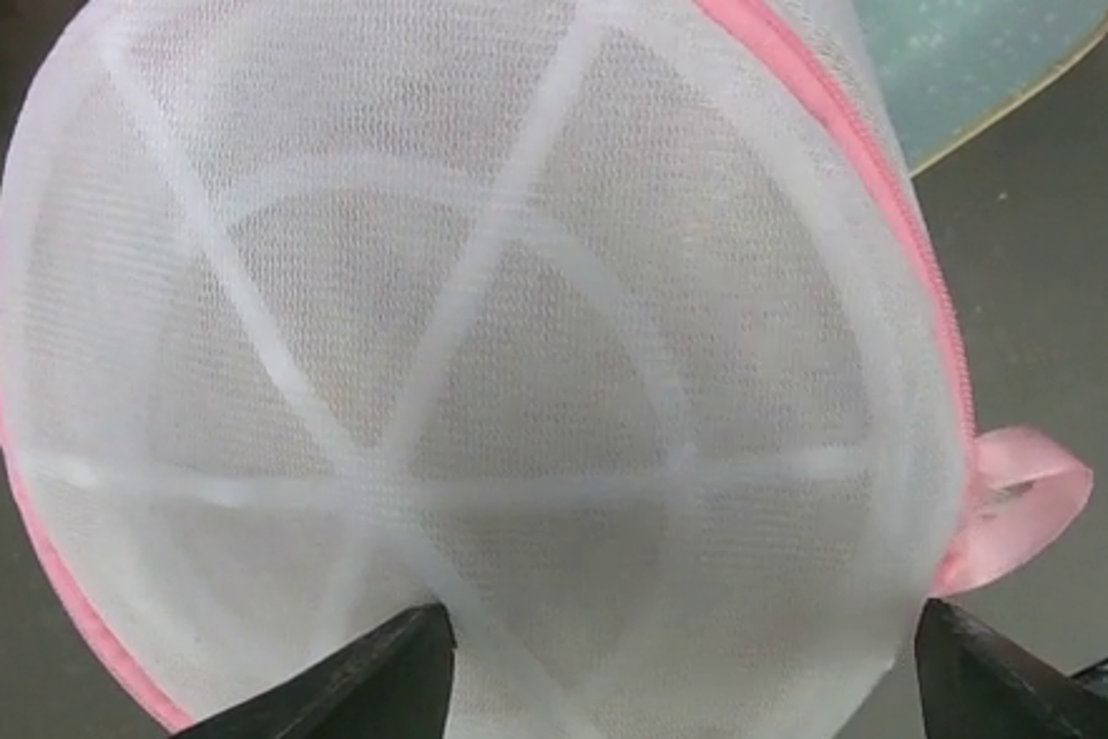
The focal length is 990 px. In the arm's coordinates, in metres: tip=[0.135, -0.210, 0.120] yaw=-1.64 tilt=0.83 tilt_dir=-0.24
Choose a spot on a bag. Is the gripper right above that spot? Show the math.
Bag: pixel (463, 252)
Spot straight below the gripper: (679, 630)
Gap right in the picture ≈ -0.031 m
Gap up in the picture ≈ 0.053 m
Picture right, in the arm's axes = (cos(yaw), sin(yaw)) = (cos(-1.64), sin(-1.64)) = (-0.069, -0.998)
Picture up, in the arm's axes = (-sin(yaw), cos(yaw)) = (0.998, -0.069)
Move = gap right · picture right + gap up · picture up = -0.031 · (-0.069, -0.998) + 0.053 · (0.998, -0.069) = (0.055, 0.027) m
Goal = tip + move = (0.135, -0.210) + (0.055, 0.027) = (0.190, -0.183) m
Length of the move = √(0.055² + 0.027²) = 0.061 m
Lined up (within 0.02 m)? 0.061 ≥ 0.02, so no
